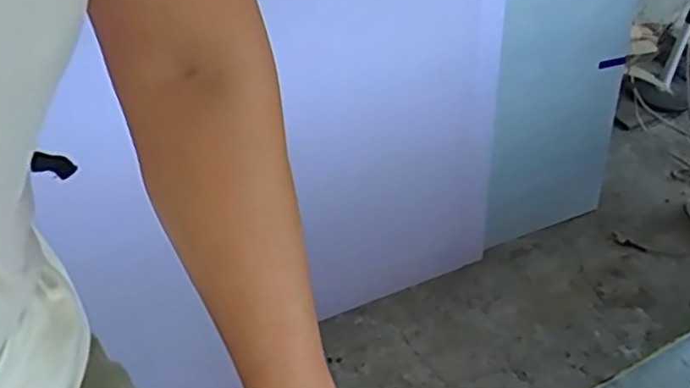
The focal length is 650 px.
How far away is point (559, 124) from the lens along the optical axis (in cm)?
174.2

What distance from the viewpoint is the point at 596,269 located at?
1.713 metres

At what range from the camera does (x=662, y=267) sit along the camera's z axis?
1734 mm

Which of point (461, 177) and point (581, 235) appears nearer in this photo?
point (461, 177)

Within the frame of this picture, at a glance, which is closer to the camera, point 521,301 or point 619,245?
point 521,301

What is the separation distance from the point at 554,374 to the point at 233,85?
131.9 centimetres

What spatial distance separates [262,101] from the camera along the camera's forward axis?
367 mm

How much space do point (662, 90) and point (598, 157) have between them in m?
0.697

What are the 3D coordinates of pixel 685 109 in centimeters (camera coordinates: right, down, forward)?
(131.1, -32.3, 235.6)

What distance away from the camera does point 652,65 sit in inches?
89.44

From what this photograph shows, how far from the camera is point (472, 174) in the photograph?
4.879 feet

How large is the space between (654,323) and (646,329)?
31 mm

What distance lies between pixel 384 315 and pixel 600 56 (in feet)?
2.850

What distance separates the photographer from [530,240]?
5.906ft

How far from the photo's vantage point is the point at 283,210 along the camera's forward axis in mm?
395

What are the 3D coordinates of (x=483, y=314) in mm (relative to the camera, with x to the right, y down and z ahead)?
(348, 299, 1594)

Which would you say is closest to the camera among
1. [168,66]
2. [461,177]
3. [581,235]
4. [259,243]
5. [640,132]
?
[168,66]

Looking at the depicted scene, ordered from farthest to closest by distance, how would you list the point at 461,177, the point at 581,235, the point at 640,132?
1. the point at 640,132
2. the point at 581,235
3. the point at 461,177

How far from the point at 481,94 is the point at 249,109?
1147 millimetres

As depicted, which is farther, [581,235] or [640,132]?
[640,132]

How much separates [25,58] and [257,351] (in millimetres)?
217

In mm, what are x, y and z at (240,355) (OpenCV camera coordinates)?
(-62, 98, 406)

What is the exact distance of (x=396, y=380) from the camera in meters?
1.421
